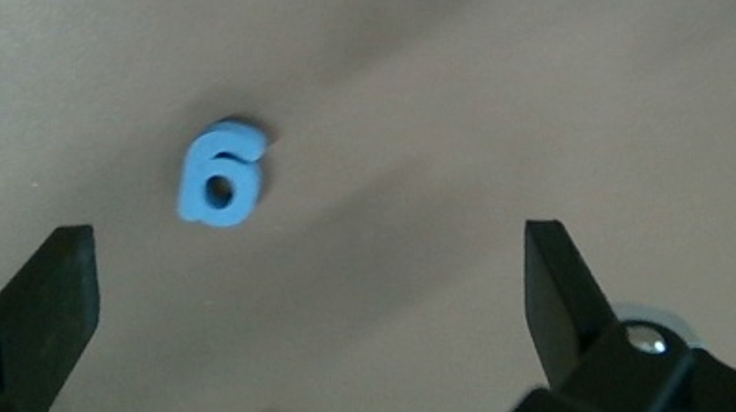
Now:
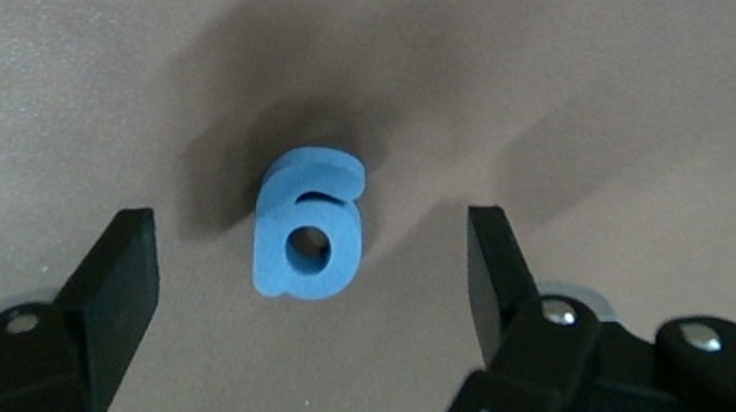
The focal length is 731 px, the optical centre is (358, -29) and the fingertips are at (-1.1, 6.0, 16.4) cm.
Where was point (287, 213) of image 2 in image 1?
[205, 165]
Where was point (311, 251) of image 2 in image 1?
[220, 193]
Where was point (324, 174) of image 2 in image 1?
[235, 141]
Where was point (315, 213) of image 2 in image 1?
[225, 167]
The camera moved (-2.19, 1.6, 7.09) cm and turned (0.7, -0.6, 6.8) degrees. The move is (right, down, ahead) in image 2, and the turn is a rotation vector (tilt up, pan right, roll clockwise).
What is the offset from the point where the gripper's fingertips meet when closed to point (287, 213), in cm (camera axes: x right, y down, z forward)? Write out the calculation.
In image 1: (205, 165)
Lens distortion: small
Corrected for the turn = (205, 165) rotated by (-0.7, 0.6, -6.8) degrees = (237, 191)
Disparity in x = 237 - 287 = -50 px
Pixels from centre = 237 - 358 = -121 px
Depth = (focal length * move right - pixels from centre * move ahead) / disparity = (731 * (-2.19) - (-121) * 7.09) / (-50) = (-1600.89 - (-857.89)) / (-50) = -743 / (-50) = 14.9 cm
Right of the camera = (x - centre x) * depth / focal length = (287 - 358) * 14.9 / 731 = -1.4 cm
Down from the camera = (y - centre y) * depth / focal length = (213 - (-29)) * 14.9 / 731 = 4.9 cm
From the fingertips = (right, down, depth) - fingertips = (-1.4, 4.9, 14.9) - (-1.1, 6.0, 16.4) = (-0.3, -1.1, -1.5) cm
If I closed now, would that point be between the fingertips? maybe
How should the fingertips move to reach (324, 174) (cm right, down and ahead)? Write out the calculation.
In image 1: (235, 141)
Lens distortion: small
Corrected for the turn = (235, 141) rotated by (-0.7, 0.6, -6.8) degrees = (264, 163)
Disparity in x = 264 - 324 = -60 px
Pixels from centre = 264 - 358 = -94 px
Depth = (focal length * move right - pixels from centre * move ahead) / disparity = (731 * (-2.19) - (-94) * 7.09) / (-60) = (-1600.89 - (-666.46)) / (-60) = -934.43 / (-60) = 15.6 cm
Right of the camera = (x - centre x) * depth / focal length = (324 - 358) * 15.6 / 731 = -0.7 cm
Down from the camera = (y - centre y) * depth / focal length = (174 - (-29)) * 15.6 / 731 = 4.3 cm
From the fingertips = (right, down, depth) - fingertips = (-0.7, 4.3, 15.6) - (-1.1, 6.0, 16.4) = (0.4, -1.7, -0.8) cm
If I closed now, would that point be between the fingertips? maybe
